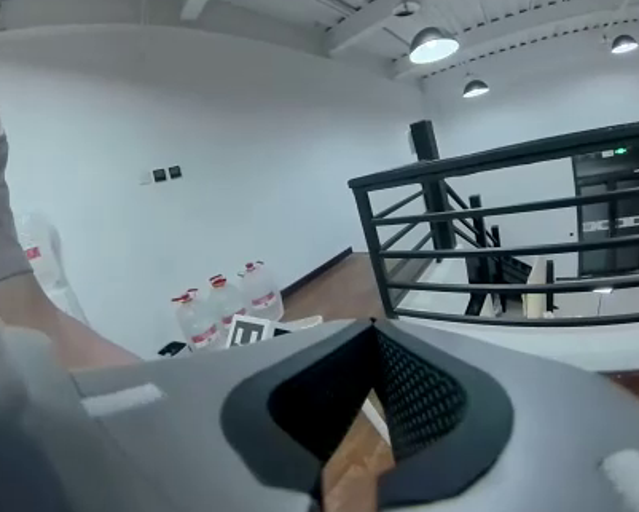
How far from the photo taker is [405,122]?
3948 millimetres

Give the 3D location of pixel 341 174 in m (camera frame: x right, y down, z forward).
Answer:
(0.262, -1.032, 2.948)

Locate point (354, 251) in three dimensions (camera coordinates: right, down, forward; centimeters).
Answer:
(46.5, -5.8, 325.0)

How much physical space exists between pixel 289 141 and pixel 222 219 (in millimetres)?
1071

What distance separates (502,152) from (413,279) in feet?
3.592

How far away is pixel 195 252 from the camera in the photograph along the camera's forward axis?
1967mm

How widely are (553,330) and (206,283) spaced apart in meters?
2.341

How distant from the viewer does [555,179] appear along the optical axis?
3.367m

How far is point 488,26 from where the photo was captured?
2.069 meters

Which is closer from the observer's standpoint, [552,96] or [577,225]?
[552,96]

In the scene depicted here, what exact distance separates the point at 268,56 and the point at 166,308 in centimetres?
254.3

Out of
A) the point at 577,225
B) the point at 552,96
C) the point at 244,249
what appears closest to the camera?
the point at 244,249

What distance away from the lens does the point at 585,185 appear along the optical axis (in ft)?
10.382

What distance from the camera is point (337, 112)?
2.765 meters

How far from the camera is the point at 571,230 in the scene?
352.0cm

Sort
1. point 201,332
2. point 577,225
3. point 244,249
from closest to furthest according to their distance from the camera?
point 201,332 < point 244,249 < point 577,225

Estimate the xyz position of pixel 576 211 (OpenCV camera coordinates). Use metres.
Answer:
(5.461, -0.654, 3.311)

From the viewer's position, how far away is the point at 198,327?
5.361 feet

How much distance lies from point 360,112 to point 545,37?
4.374 meters

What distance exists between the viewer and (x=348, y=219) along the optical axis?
3107mm

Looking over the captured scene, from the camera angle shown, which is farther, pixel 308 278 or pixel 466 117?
pixel 466 117

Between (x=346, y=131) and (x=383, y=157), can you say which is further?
(x=383, y=157)

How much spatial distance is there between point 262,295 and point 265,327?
1.931 meters
